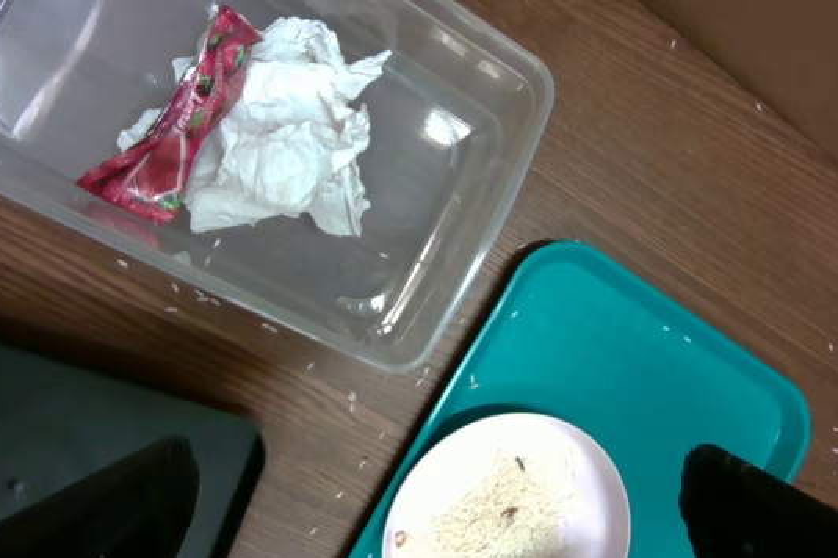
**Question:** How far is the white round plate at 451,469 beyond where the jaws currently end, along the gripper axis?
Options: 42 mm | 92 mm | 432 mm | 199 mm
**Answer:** 199 mm

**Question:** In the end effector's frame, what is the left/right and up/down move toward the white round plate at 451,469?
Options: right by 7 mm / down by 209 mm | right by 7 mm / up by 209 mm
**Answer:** right by 7 mm / down by 209 mm

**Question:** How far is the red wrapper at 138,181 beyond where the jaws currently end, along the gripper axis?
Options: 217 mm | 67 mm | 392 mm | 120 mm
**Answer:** 217 mm

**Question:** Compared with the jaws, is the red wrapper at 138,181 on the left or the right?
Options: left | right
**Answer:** left

